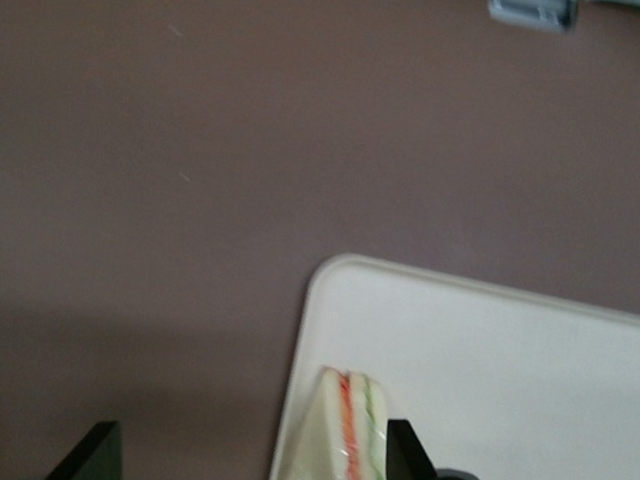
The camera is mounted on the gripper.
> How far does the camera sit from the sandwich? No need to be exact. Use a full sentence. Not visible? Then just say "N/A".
The sandwich is at a depth of 0.33 metres.
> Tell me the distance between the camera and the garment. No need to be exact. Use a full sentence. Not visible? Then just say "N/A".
N/A
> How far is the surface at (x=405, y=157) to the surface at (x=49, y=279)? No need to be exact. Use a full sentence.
As the crow flies, the surface at (x=405, y=157) to the surface at (x=49, y=279) is 0.29 metres.
